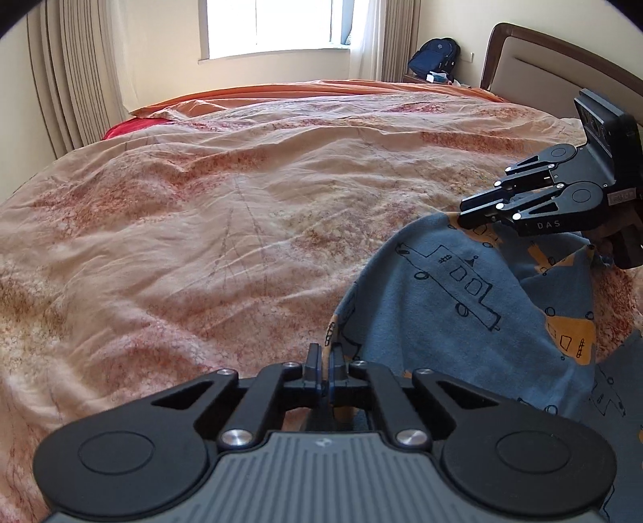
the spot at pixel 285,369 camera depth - 10 cm.
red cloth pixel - 120,128
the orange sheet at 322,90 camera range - 96 cm.
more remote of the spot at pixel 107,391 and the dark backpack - The dark backpack.
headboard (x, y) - 522,60
